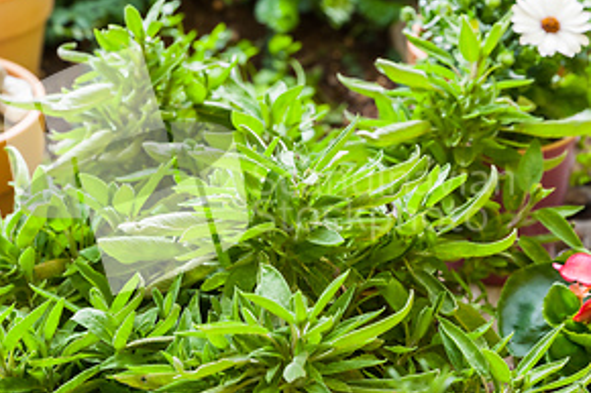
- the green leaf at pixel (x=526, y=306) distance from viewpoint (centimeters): 83.6
